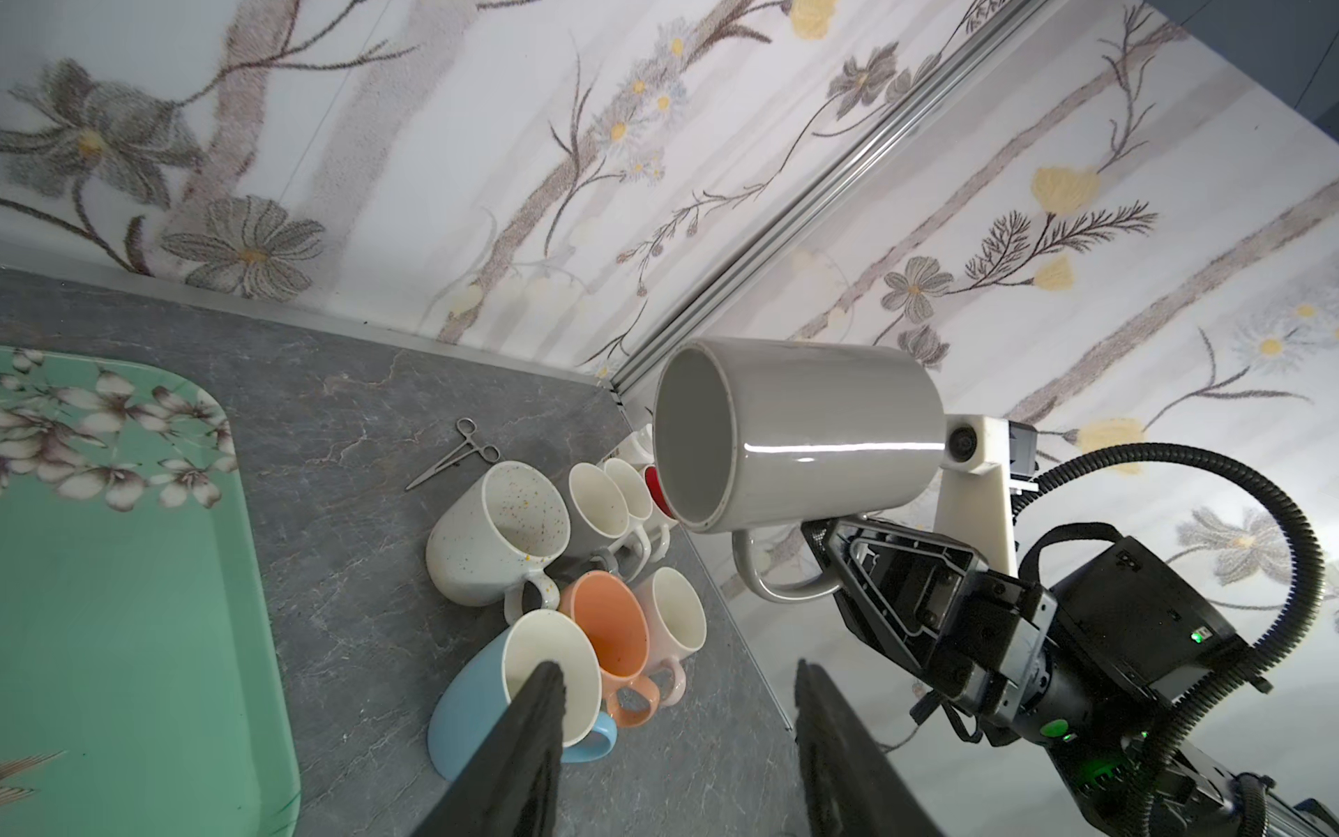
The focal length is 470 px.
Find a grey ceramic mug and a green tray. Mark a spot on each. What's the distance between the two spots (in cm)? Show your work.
Grey ceramic mug: at (797, 431), depth: about 18.0 cm
Green tray: at (146, 739), depth: about 23.0 cm
Offset across the image: about 34.0 cm
Depth offset = 23.0 - 18.0 = 5.0 cm
Total distance = sqrt(offset across the image^2 + depth offset^2) = sqrt(34.0^2 + 5.0^2) = 34.4 cm
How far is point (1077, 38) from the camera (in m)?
0.67
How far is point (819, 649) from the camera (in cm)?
77.3
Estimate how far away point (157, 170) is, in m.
0.34
